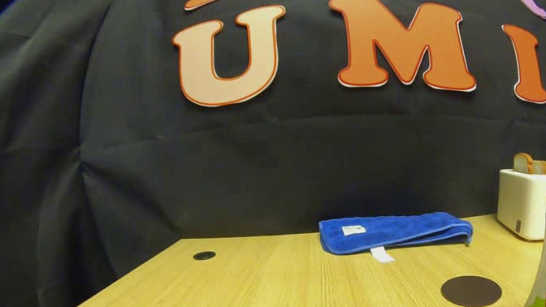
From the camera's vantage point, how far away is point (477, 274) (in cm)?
28.4

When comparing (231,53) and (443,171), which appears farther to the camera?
(231,53)

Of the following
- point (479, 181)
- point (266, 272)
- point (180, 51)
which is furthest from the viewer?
point (180, 51)

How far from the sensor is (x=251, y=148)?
2.176ft

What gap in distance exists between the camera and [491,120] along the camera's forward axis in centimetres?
49.6

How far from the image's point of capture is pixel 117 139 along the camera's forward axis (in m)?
0.666

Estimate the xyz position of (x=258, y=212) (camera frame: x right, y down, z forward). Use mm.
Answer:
(-40, 176, 673)

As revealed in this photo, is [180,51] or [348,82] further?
[180,51]

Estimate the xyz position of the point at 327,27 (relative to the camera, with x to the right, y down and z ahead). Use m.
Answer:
(0.123, -0.383, 0.597)

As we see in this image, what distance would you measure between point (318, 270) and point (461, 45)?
711mm

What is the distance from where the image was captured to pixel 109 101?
664mm

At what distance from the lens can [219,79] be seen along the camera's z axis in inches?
26.16

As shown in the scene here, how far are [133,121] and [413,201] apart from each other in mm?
808

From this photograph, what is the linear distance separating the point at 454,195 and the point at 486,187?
0.107 meters

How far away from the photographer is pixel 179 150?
26.64 inches

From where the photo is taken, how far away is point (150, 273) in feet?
1.480

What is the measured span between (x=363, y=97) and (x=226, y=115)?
34.5 centimetres

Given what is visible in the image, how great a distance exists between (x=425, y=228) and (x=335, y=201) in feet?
0.792

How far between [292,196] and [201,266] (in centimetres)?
30.4

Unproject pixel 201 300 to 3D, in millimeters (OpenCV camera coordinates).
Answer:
(-121, 253, 336)

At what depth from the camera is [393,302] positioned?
273mm

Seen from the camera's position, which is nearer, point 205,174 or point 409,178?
point 409,178

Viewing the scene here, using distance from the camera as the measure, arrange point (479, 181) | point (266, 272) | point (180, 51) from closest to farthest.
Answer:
1. point (266, 272)
2. point (479, 181)
3. point (180, 51)
